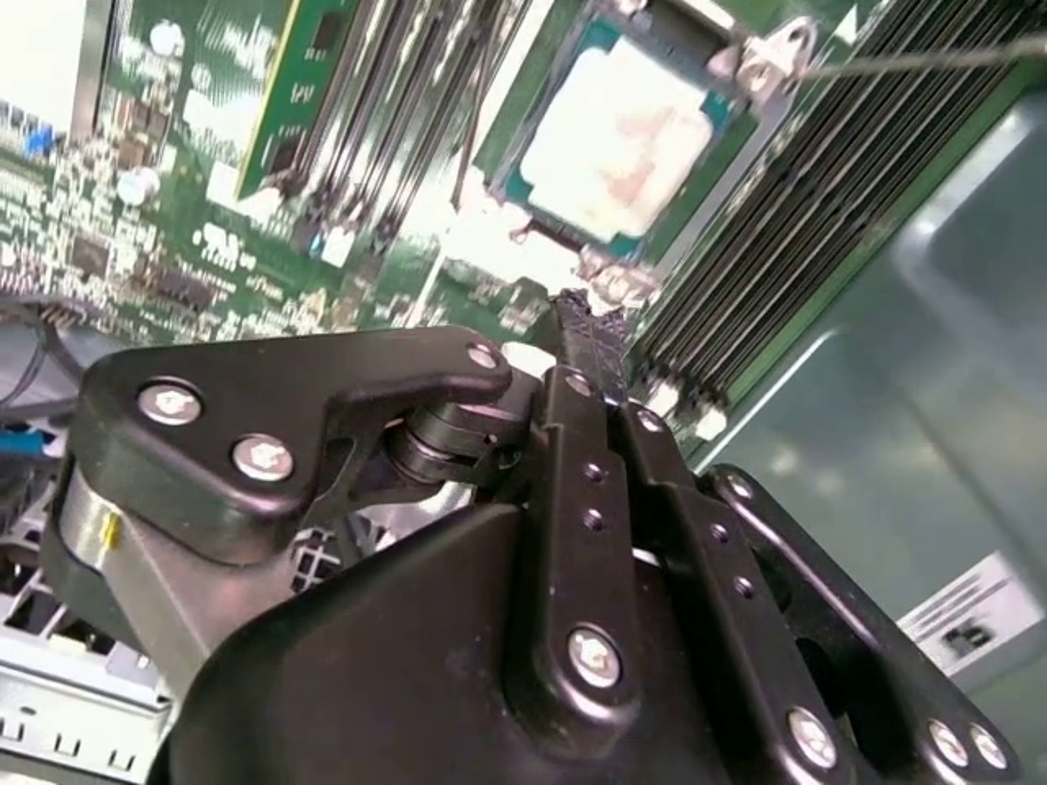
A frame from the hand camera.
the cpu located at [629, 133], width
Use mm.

roughly 44 mm

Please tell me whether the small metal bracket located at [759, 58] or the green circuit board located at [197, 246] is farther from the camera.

the green circuit board

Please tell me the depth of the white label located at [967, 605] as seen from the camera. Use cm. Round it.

roughly 13 cm

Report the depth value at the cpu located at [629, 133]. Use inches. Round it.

roughly 7 in

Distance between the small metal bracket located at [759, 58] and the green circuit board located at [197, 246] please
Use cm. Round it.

roughly 18 cm

